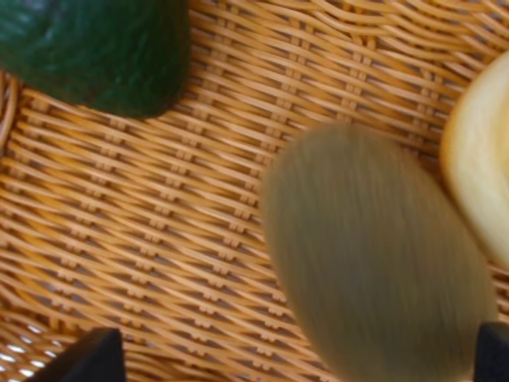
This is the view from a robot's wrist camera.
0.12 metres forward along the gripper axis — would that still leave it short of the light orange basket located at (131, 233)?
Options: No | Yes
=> No
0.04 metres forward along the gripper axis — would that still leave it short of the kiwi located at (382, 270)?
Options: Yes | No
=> No
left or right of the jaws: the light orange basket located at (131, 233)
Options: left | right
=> left
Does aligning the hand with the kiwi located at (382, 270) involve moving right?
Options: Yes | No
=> Yes
